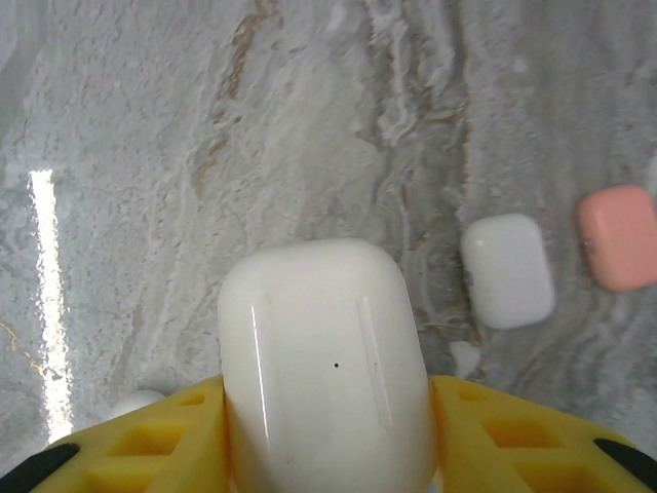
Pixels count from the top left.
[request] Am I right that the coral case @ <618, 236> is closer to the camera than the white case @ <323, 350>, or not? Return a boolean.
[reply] False
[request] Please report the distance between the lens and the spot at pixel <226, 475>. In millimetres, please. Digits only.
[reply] 82
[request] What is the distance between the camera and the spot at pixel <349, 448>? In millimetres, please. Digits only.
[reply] 77
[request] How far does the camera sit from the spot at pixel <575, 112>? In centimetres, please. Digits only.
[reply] 24.8
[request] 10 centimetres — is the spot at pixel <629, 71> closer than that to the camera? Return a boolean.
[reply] False
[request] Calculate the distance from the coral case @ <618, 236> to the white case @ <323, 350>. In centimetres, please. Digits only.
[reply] 21.6
